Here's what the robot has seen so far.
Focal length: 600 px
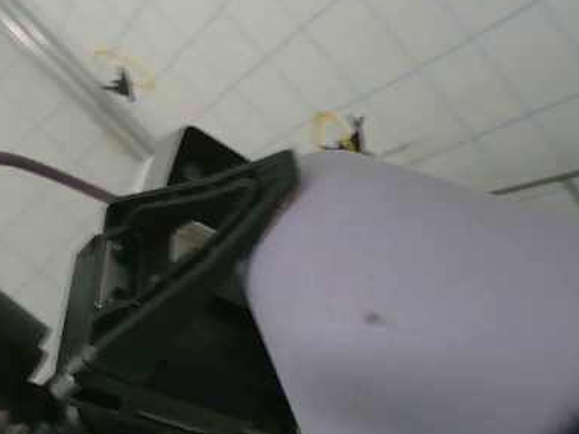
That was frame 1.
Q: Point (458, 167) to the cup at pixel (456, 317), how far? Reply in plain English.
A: Measured in 3D, the distance from point (458, 167) to the cup at pixel (456, 317) is 21.5 inches.
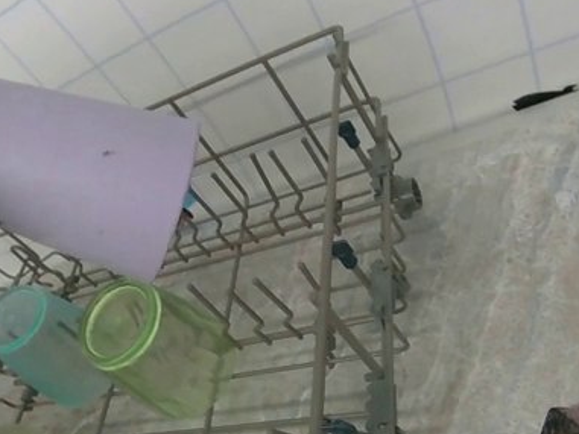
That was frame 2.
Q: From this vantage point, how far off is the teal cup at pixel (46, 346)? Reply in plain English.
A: The camera sees the teal cup at pixel (46, 346) at a depth of 16.5 inches.
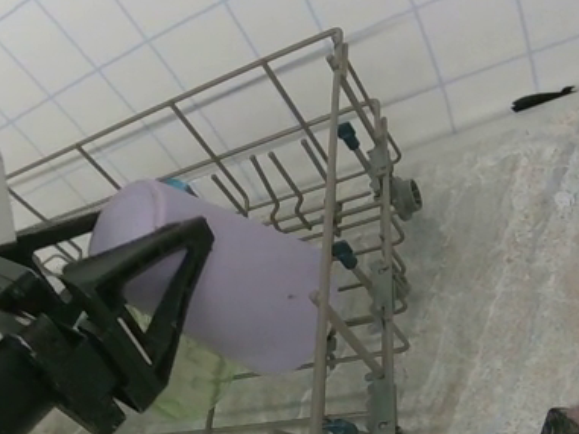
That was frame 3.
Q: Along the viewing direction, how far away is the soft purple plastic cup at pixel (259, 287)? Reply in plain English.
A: The photo places the soft purple plastic cup at pixel (259, 287) at a depth of 12.1 inches.
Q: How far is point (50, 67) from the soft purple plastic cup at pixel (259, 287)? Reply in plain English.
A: Measured in 3D, the distance from point (50, 67) to the soft purple plastic cup at pixel (259, 287) is 14.1 inches.
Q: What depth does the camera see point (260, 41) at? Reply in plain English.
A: From the viewpoint of this photo, point (260, 41) is 20.2 inches away.
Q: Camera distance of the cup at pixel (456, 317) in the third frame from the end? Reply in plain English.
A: In camera coordinates, the cup at pixel (456, 317) in the third frame from the end has a depth of 3.6 inches.
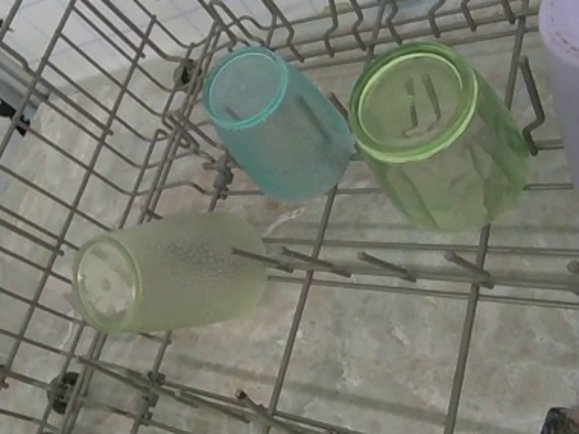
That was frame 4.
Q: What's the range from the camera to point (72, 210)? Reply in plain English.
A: Judging by eye, point (72, 210) is 20.3 inches from the camera.
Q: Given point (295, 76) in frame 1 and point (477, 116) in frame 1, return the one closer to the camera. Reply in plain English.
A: Of the two, point (295, 76) in frame 1 and point (477, 116) in frame 1, the one nearest the camera is point (477, 116) in frame 1.
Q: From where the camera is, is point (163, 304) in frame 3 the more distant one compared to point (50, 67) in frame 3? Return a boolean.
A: false
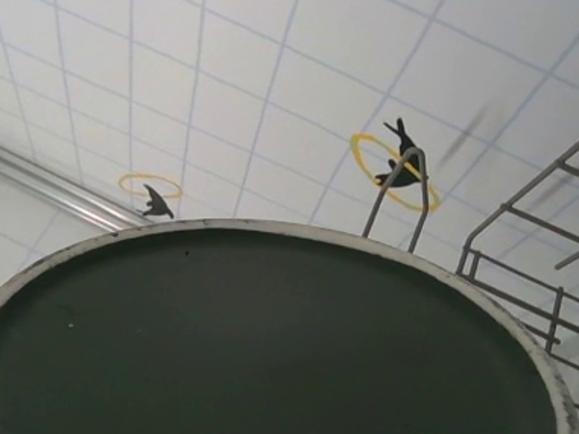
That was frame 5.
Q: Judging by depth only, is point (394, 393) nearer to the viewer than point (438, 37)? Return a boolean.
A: true
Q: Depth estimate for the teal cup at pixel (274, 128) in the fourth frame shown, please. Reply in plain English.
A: The camera sees the teal cup at pixel (274, 128) in the fourth frame shown at a depth of 13.7 inches.
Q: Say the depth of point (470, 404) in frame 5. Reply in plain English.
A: In camera coordinates, point (470, 404) in frame 5 has a depth of 3.0 inches.
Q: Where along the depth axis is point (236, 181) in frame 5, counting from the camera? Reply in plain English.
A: The range from the camera to point (236, 181) in frame 5 is 26.3 inches.
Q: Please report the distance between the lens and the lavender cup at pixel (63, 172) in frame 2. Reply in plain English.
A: From where the picture was taken, the lavender cup at pixel (63, 172) in frame 2 is about 10.0 inches away.
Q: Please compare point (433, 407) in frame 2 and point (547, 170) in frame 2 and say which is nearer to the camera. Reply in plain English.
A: From the camera's viewpoint, the closer of point (433, 407) in frame 2 and point (547, 170) in frame 2 is point (433, 407) in frame 2.
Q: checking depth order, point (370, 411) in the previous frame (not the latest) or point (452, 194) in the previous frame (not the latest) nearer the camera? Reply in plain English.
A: Comparing how far point (370, 411) in the previous frame (not the latest) and point (452, 194) in the previous frame (not the latest) are from the camera, the nearer is point (452, 194) in the previous frame (not the latest).
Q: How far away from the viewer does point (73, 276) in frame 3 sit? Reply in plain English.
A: The depth of point (73, 276) in frame 3 is 8.9 inches.
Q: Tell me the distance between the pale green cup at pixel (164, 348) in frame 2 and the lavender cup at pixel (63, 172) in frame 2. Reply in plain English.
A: The real-world distance between the pale green cup at pixel (164, 348) in frame 2 and the lavender cup at pixel (63, 172) in frame 2 is approximately 6.3 inches.
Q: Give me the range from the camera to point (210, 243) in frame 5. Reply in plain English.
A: Seen from the camera, point (210, 243) in frame 5 lies at a depth of 4.2 inches.
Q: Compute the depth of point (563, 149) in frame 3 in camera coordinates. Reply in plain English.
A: In camera coordinates, point (563, 149) in frame 3 has a depth of 18.6 inches.
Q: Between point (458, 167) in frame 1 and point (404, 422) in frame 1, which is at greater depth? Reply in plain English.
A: Of point (458, 167) in frame 1 and point (404, 422) in frame 1, the more remote from the camera is point (458, 167) in frame 1.
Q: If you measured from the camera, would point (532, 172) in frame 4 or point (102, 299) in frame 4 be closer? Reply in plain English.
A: Looking at point (532, 172) in frame 4 and point (102, 299) in frame 4, what sits nearer the lens is point (102, 299) in frame 4.
